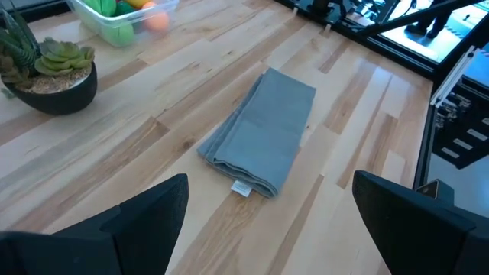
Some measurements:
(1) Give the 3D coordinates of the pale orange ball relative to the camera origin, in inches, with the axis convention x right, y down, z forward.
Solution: [-7.0, -9.2, 19.3]
